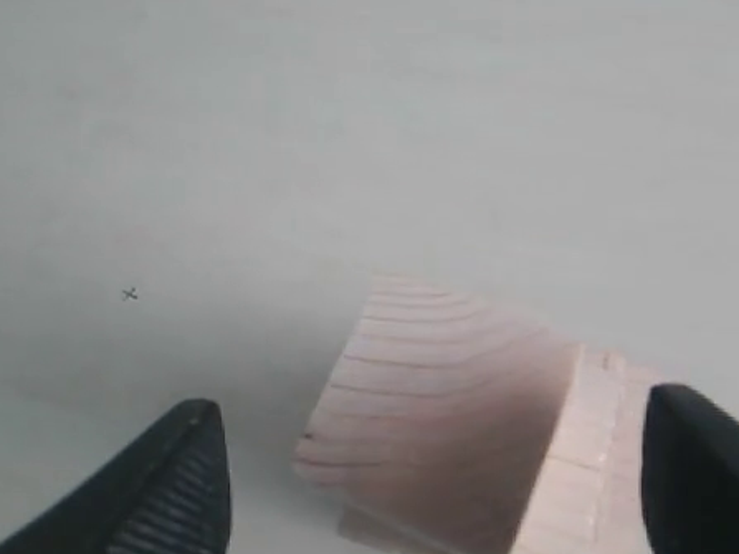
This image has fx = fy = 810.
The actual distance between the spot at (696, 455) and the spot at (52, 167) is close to 41.8 centimetres.
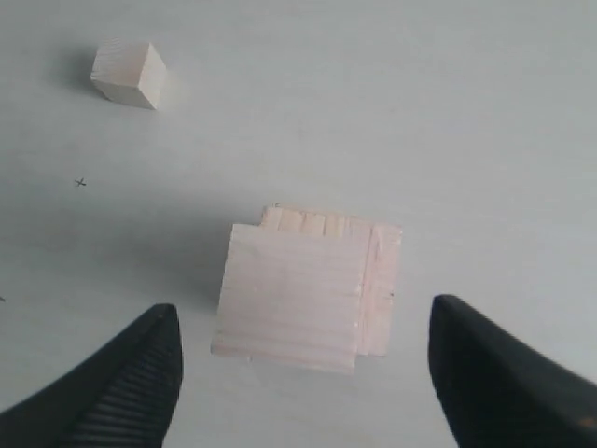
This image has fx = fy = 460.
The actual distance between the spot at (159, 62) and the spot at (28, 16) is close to 14.1 centimetres.
